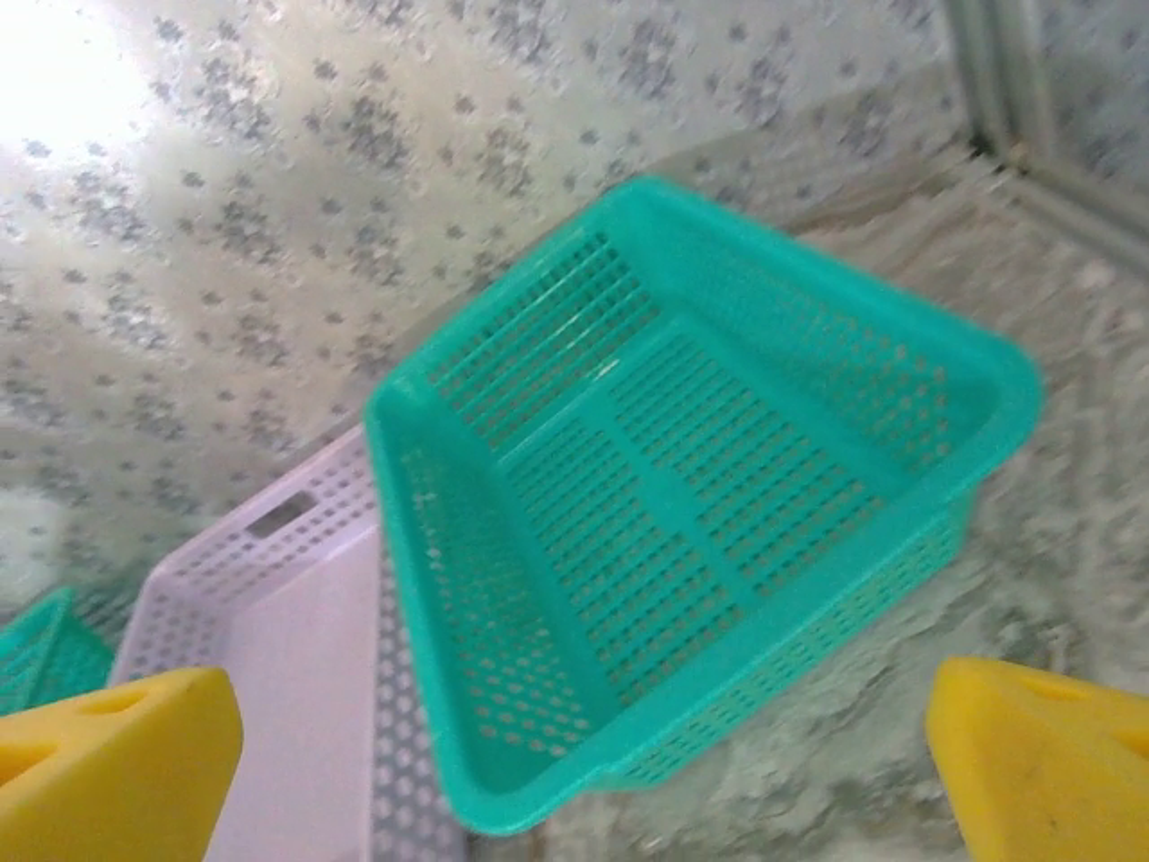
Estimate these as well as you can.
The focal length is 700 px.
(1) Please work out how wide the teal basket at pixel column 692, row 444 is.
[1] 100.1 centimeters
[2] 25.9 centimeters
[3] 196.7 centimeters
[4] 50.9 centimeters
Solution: 2
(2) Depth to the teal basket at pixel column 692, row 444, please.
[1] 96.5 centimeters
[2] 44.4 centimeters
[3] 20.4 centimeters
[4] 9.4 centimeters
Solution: 2
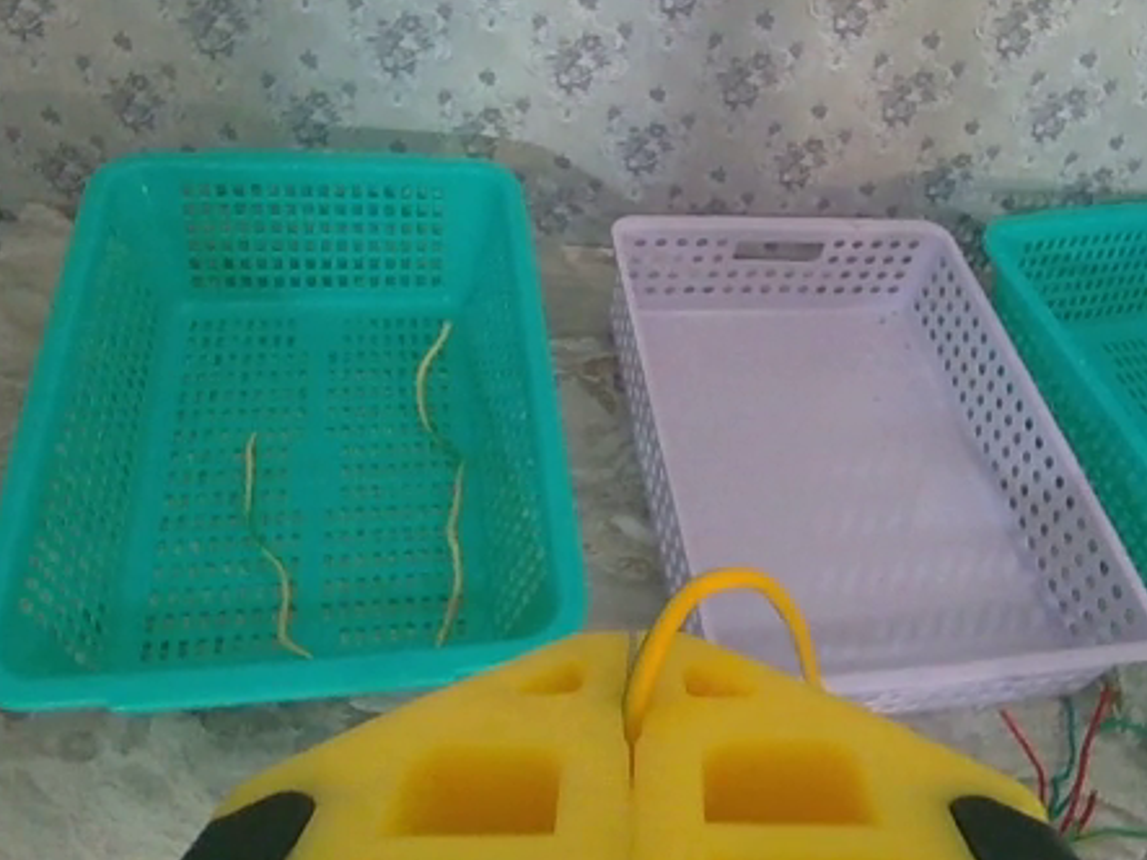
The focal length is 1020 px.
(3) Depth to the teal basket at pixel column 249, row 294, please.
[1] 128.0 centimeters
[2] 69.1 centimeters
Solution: 2
